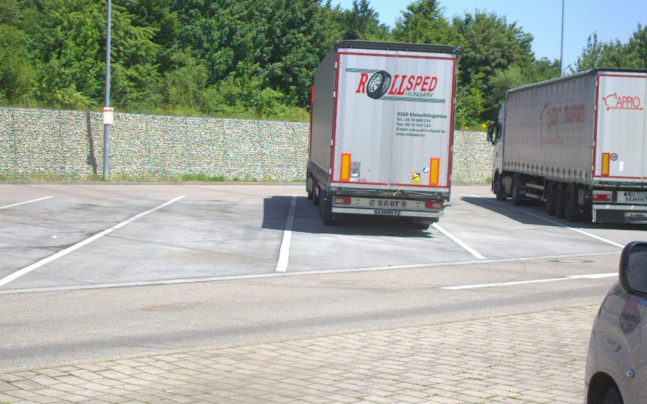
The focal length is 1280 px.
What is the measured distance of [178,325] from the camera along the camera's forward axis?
12159 mm

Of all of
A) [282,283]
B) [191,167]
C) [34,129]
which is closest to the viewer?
[282,283]

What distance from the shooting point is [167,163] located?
166 ft

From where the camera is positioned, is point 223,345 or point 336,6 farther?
point 336,6

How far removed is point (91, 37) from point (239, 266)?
3385 centimetres

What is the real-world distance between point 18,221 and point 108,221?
2.02m

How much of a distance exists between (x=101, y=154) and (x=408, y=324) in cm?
3709

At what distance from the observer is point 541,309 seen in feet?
45.8

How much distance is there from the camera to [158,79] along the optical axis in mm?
52363

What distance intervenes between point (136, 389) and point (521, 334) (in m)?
4.16

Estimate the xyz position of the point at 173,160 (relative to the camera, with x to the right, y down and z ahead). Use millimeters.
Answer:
(-5941, -1641, 50709)

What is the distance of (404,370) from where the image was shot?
8.98 metres

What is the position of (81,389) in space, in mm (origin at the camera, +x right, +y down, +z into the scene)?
(-1507, 1161, 7992)

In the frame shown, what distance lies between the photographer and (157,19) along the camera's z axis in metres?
55.2

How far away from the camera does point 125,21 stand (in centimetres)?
5233

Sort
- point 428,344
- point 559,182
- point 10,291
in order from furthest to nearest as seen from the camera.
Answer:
1. point 559,182
2. point 10,291
3. point 428,344

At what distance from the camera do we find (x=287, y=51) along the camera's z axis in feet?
197

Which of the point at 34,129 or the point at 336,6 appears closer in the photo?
the point at 34,129

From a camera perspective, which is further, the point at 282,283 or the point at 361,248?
the point at 361,248

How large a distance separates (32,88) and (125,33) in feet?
17.7

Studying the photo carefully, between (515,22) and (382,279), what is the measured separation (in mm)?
58058

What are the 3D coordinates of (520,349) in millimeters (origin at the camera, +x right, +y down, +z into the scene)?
(1543, 1152, 10084)

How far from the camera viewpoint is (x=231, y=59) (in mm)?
56471
